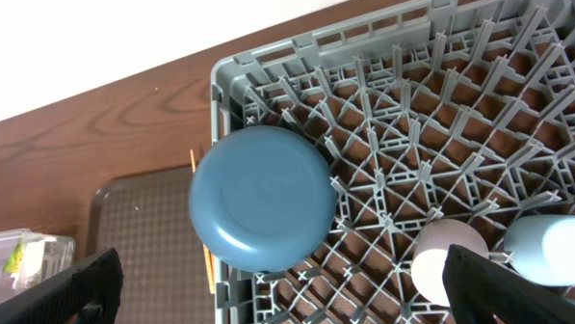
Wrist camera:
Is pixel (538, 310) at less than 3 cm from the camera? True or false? false
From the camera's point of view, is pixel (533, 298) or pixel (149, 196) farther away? pixel (149, 196)
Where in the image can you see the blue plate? (259, 200)
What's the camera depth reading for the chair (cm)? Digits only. not visible
